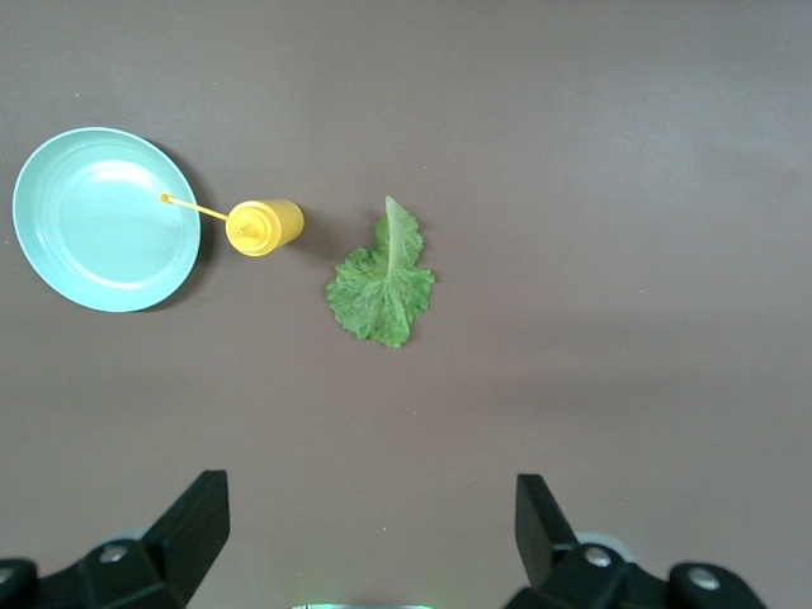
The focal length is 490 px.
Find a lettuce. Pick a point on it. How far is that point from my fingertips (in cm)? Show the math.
Where the fingertips would meet: at (376, 485), depth ≈ 16.4 cm
Lettuce: at (381, 281), depth ≈ 56.4 cm
Ahead = object depth − fingertip depth = 56.4 − 16.4 = 40.0 cm
Right of the fingertips ≈ -2.1 cm
Down from the fingertips ≈ -8.9 cm
Distance = √(ahead² + right² + down²) = √(40.0² + (-2.1)² + (-8.9)²) = 41.0 cm
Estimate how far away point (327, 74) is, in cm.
53.2
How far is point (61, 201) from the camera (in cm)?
54.1
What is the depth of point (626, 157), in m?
0.56
